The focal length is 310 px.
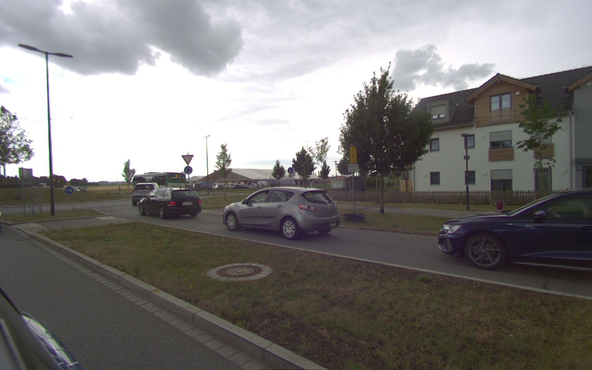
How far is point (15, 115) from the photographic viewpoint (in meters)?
31.7

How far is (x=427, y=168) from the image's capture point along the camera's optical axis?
27336mm

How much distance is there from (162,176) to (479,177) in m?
32.9

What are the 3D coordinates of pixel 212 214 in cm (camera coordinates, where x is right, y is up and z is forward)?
(-437, -163, 1701)

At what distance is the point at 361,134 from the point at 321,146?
88.1 ft

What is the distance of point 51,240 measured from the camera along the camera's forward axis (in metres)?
8.57

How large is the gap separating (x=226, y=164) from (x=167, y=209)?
17048 millimetres

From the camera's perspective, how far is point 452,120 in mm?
25905

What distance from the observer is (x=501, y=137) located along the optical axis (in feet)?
77.6

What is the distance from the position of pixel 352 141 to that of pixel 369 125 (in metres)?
1.07

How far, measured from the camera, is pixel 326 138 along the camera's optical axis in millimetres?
40605

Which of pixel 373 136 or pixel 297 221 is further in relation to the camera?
pixel 373 136

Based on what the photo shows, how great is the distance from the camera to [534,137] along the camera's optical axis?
18038 mm

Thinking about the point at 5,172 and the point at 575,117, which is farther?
the point at 5,172

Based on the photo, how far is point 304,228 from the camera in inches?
316

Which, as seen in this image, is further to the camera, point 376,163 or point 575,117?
point 575,117

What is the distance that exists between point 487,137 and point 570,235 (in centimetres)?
2301

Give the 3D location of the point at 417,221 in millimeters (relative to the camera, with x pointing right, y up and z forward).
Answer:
(5225, -1529, 12767)

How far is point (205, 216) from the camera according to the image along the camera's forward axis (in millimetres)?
15849

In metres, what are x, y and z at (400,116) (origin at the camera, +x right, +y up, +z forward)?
(4.71, 2.84, 13.34)

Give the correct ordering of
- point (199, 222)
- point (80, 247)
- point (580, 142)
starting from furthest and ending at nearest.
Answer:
point (580, 142) > point (199, 222) > point (80, 247)

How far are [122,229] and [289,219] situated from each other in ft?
20.2

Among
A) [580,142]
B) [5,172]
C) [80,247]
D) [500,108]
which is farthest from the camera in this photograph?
[5,172]
